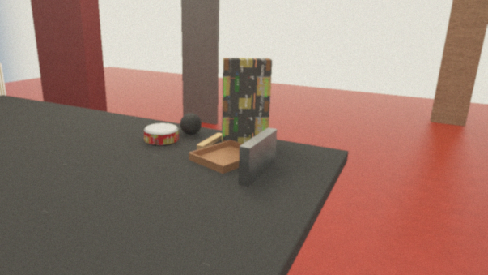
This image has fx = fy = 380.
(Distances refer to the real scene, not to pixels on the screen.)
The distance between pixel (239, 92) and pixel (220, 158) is 0.169 m.
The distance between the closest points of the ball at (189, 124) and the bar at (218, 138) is 0.048 m.
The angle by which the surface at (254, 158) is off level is 90°.
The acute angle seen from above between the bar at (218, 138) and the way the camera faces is 23°.
